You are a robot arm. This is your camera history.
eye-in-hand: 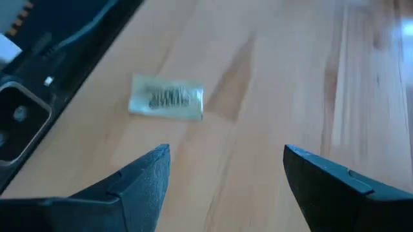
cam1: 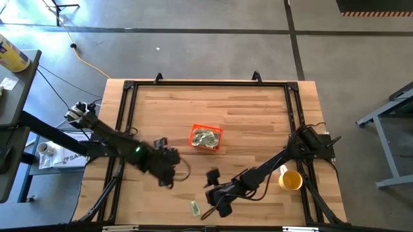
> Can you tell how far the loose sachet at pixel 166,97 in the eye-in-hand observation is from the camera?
7.1 inches
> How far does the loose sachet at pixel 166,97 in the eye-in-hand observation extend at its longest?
2.5 inches
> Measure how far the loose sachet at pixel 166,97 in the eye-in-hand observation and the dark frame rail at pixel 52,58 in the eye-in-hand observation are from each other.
3.8 inches
